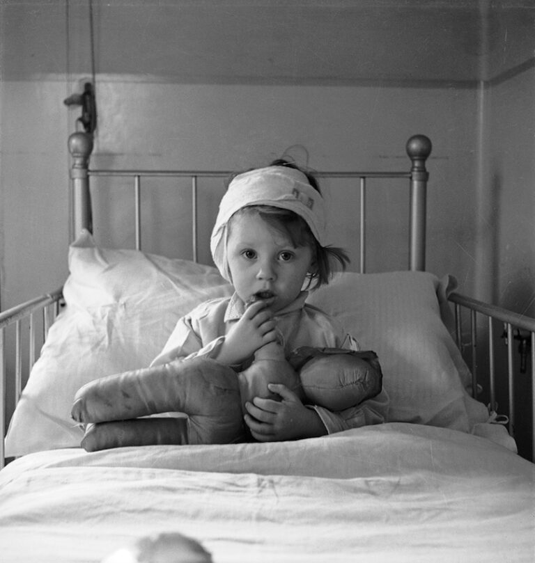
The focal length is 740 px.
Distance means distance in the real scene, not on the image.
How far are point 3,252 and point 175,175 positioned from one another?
1.58 ft

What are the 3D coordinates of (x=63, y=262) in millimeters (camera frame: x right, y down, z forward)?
(-527, -50, 1903)

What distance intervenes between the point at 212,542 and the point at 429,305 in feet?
2.96

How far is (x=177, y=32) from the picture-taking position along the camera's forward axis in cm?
185

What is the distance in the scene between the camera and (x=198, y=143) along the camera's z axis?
6.28 ft

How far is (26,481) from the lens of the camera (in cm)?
91

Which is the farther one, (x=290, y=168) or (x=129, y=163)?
(x=129, y=163)

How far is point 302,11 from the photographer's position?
183 centimetres

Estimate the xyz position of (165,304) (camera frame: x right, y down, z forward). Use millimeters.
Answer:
(-209, 47, 1510)

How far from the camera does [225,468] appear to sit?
0.93m

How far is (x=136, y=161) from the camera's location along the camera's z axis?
6.32 ft

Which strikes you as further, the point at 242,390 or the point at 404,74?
the point at 404,74

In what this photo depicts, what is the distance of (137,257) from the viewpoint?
1.64 m

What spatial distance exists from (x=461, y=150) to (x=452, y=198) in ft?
0.42

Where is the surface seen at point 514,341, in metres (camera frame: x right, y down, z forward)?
(0.59, 0.14, 1.78)

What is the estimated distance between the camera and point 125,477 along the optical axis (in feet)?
2.89

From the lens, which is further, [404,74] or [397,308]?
[404,74]

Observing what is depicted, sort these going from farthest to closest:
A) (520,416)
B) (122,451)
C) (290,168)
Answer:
(520,416) → (290,168) → (122,451)

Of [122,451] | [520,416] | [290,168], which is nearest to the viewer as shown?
[122,451]

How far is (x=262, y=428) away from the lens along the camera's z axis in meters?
1.03

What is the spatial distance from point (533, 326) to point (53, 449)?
0.84 m

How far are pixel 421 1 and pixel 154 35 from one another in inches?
26.0

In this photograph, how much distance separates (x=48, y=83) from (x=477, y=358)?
1320mm
